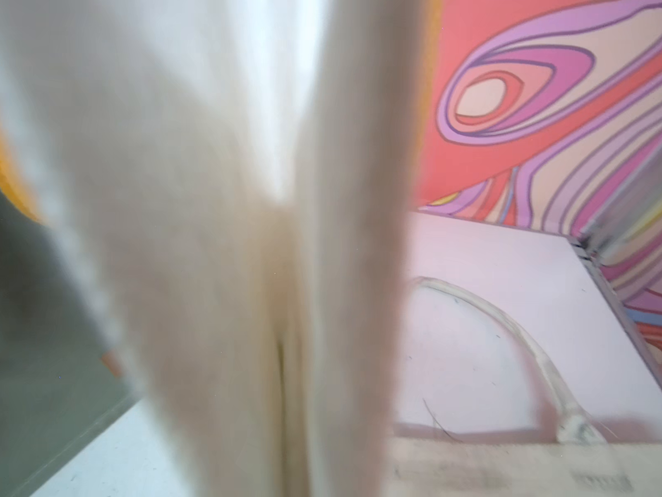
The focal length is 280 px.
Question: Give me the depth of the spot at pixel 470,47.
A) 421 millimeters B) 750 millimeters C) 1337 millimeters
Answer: A

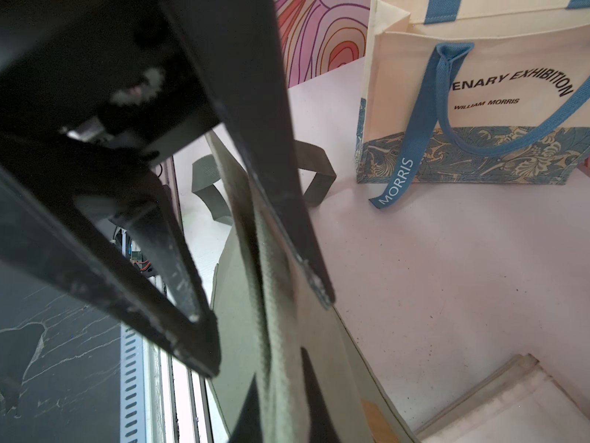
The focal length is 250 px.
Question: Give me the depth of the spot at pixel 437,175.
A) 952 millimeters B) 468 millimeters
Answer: B

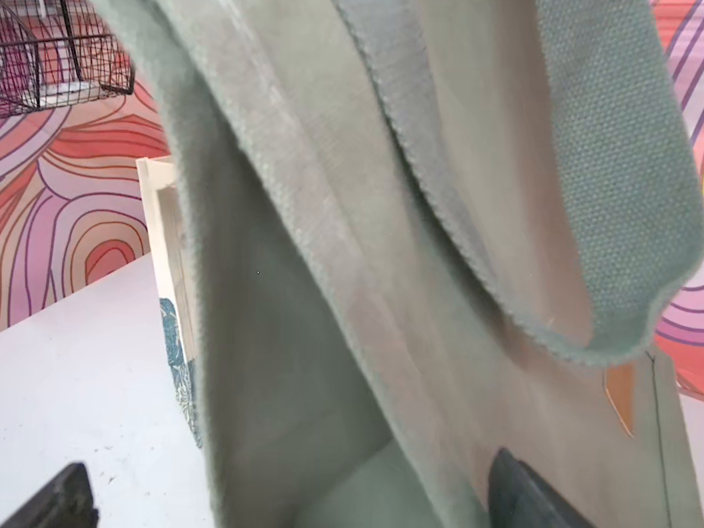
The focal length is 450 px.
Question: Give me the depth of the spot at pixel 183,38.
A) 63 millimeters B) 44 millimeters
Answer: A

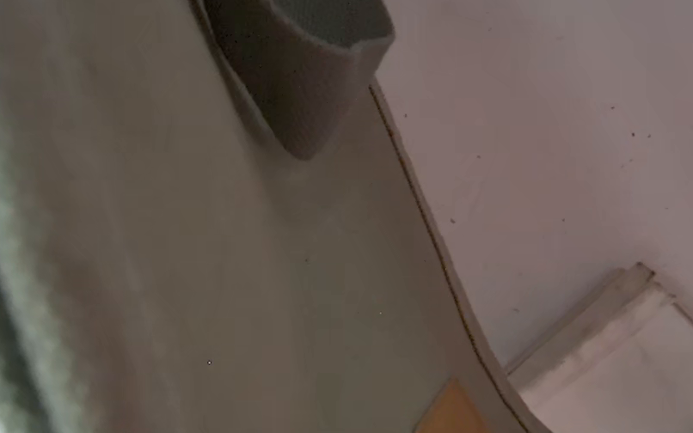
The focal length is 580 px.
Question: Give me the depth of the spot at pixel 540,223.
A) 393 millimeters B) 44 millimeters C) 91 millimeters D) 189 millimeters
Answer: A

